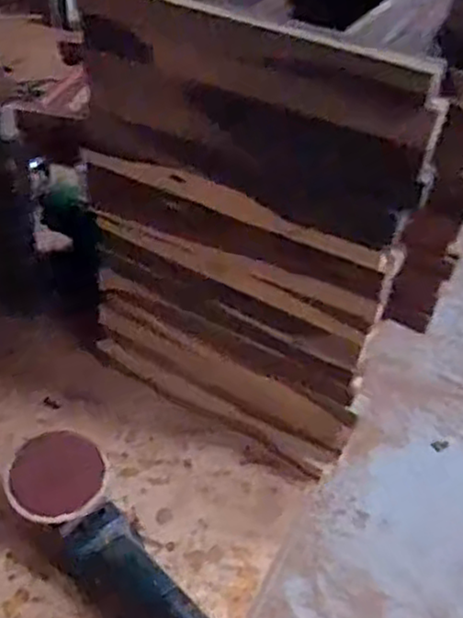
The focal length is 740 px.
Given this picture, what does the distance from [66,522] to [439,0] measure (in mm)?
613

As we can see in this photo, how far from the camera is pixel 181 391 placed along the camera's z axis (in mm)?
887

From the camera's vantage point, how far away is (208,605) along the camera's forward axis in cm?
71.9

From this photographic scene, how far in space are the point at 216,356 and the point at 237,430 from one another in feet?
0.325

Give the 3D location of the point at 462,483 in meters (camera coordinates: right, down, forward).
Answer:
(0.531, 0.402, 1.736)

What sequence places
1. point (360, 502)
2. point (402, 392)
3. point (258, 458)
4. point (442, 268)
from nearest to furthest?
point (258, 458)
point (442, 268)
point (360, 502)
point (402, 392)

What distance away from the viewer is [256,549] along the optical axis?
2.518 feet

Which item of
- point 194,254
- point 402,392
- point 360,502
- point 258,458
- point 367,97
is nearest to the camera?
point 367,97

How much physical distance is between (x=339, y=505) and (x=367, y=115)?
1183 mm

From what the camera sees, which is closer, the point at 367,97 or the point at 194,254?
the point at 367,97

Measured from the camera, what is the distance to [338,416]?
77.1cm

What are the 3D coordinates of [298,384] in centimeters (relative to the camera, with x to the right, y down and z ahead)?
(7.0, 8.1, 78.8)

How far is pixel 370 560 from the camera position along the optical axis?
1.567 meters

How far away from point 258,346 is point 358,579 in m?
0.848

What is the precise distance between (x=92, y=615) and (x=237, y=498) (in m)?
0.196

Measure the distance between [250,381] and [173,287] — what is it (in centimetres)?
13.6

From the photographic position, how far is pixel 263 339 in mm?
786

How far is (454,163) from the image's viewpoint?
2.882ft

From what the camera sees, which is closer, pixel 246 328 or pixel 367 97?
pixel 367 97

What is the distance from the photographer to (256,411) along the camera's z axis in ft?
2.760

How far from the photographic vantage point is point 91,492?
0.687 meters

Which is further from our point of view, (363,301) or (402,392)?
(402,392)

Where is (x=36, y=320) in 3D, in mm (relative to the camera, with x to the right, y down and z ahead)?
(-249, 15, 927)
